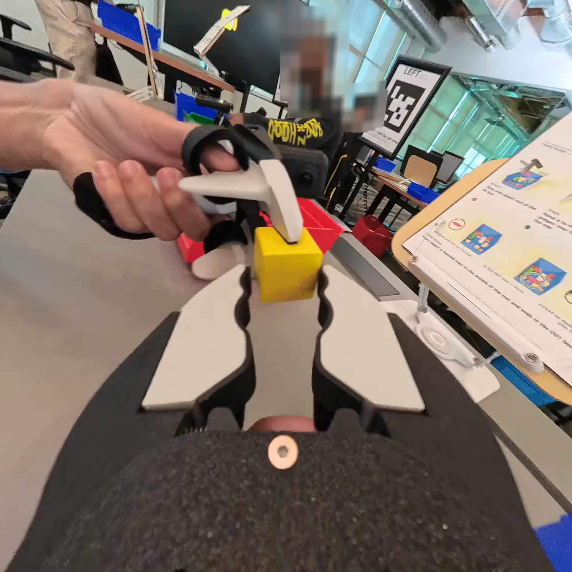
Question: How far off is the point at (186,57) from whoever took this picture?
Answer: 120.7 in

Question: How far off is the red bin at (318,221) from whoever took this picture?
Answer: 20.7 in

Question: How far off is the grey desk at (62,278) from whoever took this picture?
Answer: 11.3 in

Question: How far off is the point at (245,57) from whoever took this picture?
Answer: 119.4 in

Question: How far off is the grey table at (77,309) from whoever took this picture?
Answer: 10.5 in

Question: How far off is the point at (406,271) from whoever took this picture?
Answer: 102.5 in

